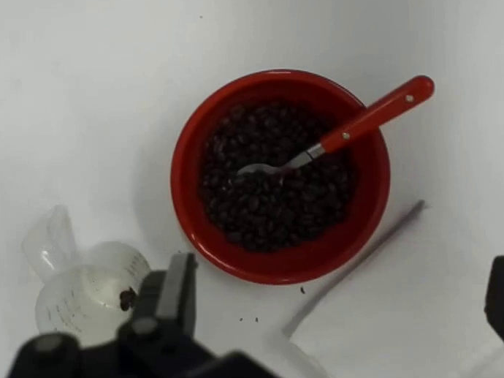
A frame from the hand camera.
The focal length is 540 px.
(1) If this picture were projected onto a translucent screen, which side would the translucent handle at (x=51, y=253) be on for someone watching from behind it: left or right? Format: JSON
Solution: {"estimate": "right"}
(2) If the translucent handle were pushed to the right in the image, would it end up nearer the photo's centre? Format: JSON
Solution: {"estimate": "yes"}
